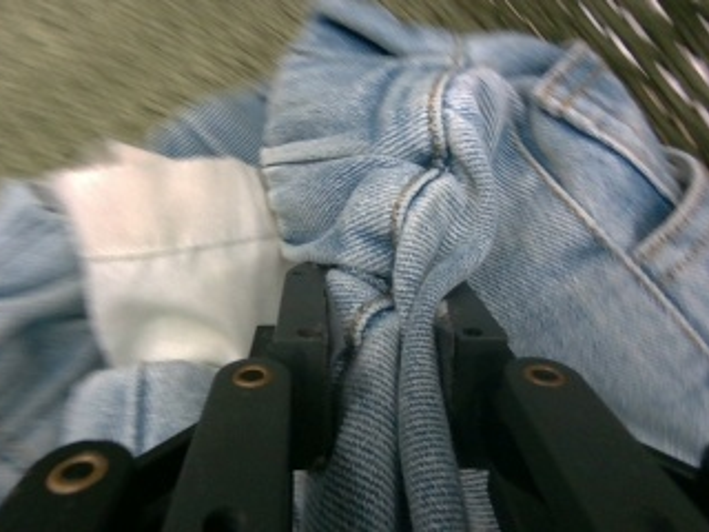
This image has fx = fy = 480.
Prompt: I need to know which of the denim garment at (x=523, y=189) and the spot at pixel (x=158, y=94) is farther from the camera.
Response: spot at pixel (x=158, y=94)

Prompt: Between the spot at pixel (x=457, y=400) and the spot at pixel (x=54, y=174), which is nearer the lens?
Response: spot at pixel (x=457, y=400)

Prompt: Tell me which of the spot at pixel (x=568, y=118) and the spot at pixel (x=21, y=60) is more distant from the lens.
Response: spot at pixel (x=21, y=60)

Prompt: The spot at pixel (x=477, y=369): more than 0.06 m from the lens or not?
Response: Yes

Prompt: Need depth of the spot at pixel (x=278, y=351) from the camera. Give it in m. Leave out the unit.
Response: 0.075

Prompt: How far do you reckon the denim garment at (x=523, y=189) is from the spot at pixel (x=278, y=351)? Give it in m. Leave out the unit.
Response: 0.082

